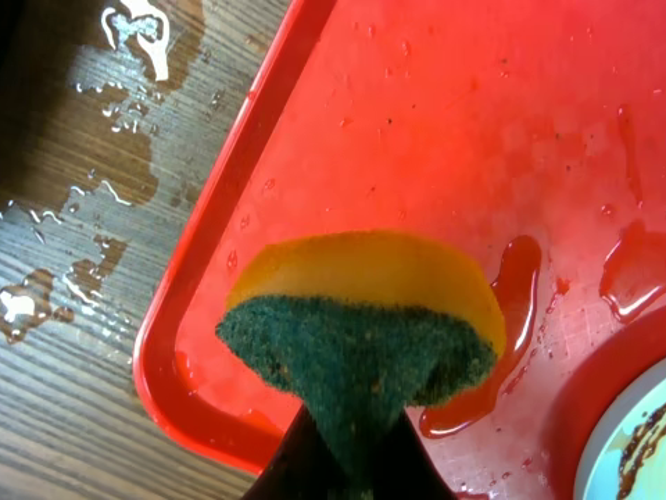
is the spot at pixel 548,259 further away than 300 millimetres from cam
Nope.
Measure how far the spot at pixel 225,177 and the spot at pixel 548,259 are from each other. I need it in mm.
The distance of the spot at pixel 225,177 from the spot at pixel 548,259 is about 153 millimetres.
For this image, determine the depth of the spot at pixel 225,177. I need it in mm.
The spot at pixel 225,177 lies at roughly 182 millimetres from the camera.
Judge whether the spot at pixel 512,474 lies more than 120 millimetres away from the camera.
Yep.
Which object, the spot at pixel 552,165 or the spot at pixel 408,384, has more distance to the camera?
Comparing how far the spot at pixel 552,165 and the spot at pixel 408,384 are from the camera, the farther is the spot at pixel 552,165.
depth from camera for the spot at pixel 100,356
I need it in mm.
Along the camera's viewing axis, the spot at pixel 100,356 is 212 millimetres out.
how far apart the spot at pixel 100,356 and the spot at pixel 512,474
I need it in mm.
Going straight from the spot at pixel 100,356 to the spot at pixel 512,474 covers 221 millimetres.
